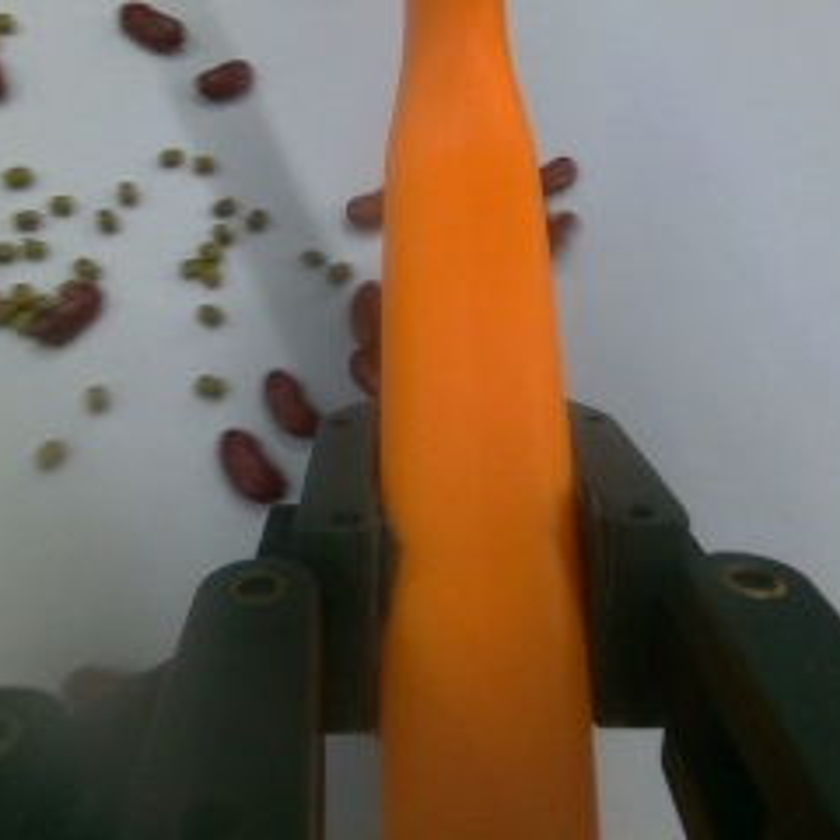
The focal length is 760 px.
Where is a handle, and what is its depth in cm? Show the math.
Location: (477, 351)
Edges: (379, 424), (568, 417)
Size in pixels = √((568 − 379)² + (424 − 417)²) = 189 px
Real size ≈ 2.2 cm
Distance from the camera = focal length × real size ÷ size in pixels = 760 × 2.2 ÷ 189 = 8.8 cm
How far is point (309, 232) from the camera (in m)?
0.171
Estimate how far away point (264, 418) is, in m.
0.152
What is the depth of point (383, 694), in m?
0.079
